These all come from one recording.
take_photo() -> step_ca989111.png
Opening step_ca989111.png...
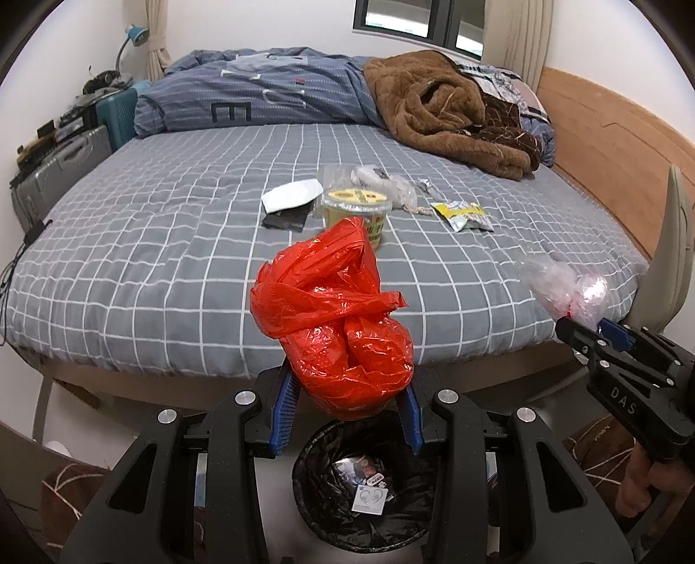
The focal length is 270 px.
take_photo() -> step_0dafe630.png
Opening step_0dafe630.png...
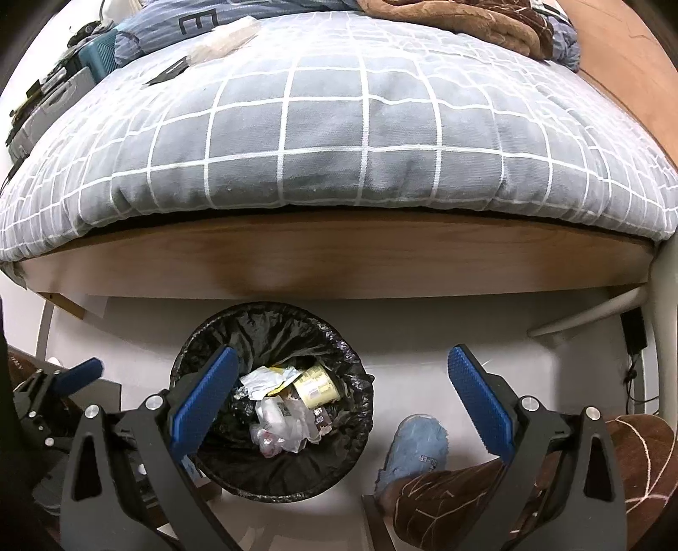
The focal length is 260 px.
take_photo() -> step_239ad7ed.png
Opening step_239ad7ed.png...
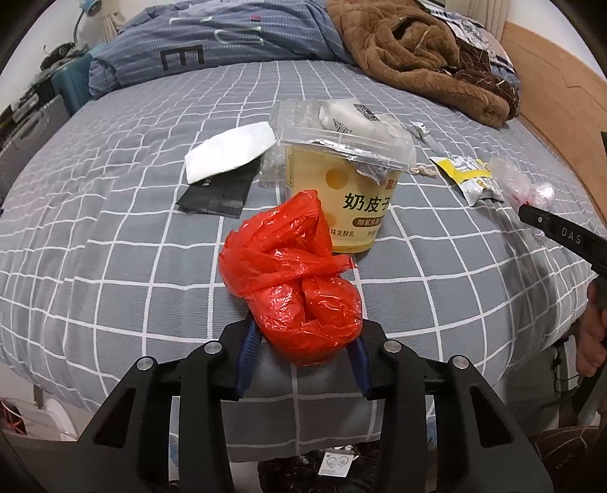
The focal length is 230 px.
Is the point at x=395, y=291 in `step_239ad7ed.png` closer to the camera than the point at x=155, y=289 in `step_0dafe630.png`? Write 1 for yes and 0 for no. 1
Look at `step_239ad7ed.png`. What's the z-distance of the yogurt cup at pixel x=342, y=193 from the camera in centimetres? Around 11.9 centimeters
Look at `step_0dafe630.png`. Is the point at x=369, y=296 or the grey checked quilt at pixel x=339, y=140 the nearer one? The grey checked quilt at pixel x=339, y=140
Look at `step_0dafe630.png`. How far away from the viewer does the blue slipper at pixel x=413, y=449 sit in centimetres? Around 43.3 centimeters
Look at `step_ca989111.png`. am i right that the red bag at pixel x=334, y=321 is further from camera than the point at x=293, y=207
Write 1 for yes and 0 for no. 0
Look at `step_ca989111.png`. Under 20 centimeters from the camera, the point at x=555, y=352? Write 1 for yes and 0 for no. 0
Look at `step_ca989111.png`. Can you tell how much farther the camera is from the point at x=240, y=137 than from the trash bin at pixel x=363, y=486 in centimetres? Around 21.8 centimeters
